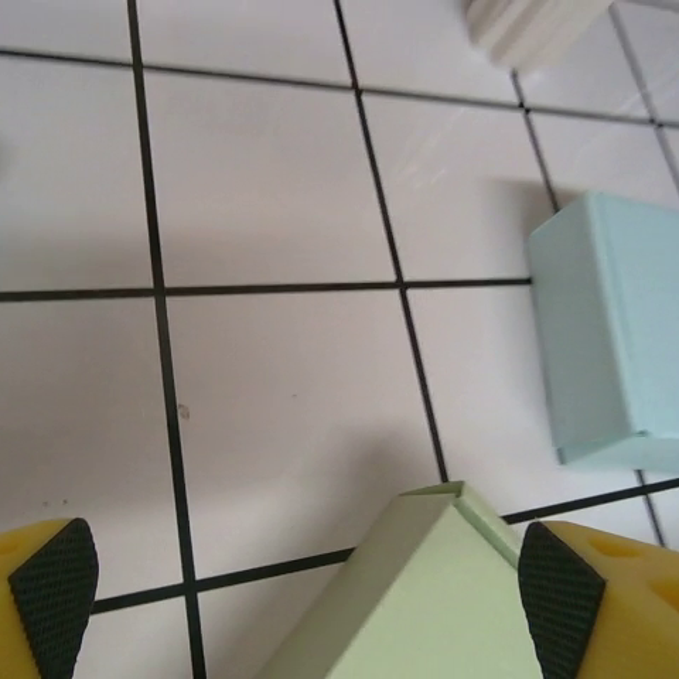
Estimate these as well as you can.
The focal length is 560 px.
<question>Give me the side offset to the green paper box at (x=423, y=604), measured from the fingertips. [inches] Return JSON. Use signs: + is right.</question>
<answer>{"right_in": 1.3}</answer>
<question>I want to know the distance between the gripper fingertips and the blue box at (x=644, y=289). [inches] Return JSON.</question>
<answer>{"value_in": 7.7}</answer>
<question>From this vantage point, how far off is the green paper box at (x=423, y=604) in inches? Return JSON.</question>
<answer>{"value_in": 6.2}</answer>
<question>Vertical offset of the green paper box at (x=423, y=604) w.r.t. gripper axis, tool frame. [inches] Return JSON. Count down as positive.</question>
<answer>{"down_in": 2.5}</answer>
